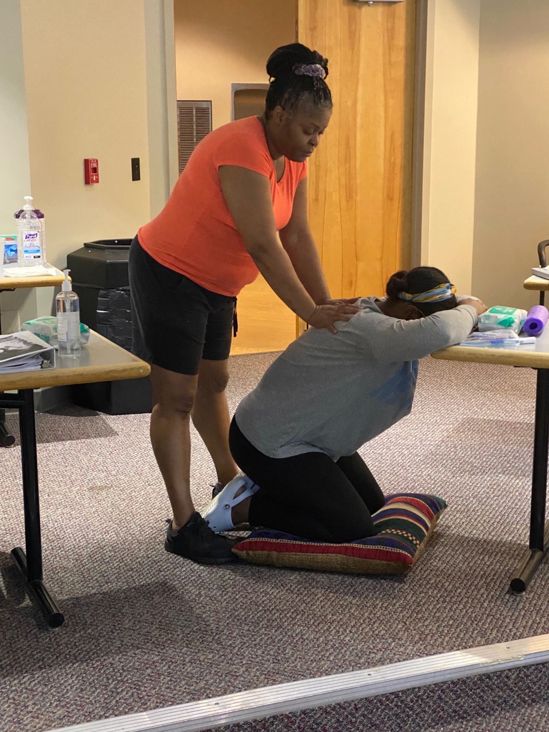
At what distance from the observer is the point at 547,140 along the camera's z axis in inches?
205

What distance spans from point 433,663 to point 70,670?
81 centimetres

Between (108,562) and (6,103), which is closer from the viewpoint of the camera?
(108,562)

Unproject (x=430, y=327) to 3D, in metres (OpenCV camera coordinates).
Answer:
(0.38, -0.09, 2.09)

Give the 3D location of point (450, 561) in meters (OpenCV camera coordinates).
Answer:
(0.51, 0.56, 2.45)

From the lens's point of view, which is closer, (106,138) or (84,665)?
(84,665)

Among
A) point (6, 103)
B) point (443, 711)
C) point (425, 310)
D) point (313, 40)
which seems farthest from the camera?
point (313, 40)

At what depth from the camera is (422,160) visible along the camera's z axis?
5.21m

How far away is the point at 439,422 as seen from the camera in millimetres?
3855

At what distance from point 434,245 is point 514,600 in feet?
11.4

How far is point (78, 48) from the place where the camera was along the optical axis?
397 cm

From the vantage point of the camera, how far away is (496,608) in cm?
218

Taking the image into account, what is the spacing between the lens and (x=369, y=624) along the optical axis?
2104mm

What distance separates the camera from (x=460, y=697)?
1.81 m

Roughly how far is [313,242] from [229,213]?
1.36 feet

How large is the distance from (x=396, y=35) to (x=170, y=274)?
11.2 feet

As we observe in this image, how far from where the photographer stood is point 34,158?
3.89m

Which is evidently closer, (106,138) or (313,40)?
(106,138)

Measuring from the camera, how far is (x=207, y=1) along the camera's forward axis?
368 inches

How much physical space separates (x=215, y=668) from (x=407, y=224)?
3.91 metres

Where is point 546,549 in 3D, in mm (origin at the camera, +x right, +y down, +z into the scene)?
(789, 532, 2475)

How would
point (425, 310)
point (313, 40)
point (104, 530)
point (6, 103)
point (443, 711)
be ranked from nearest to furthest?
1. point (443, 711)
2. point (425, 310)
3. point (104, 530)
4. point (6, 103)
5. point (313, 40)

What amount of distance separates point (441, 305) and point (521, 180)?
342cm
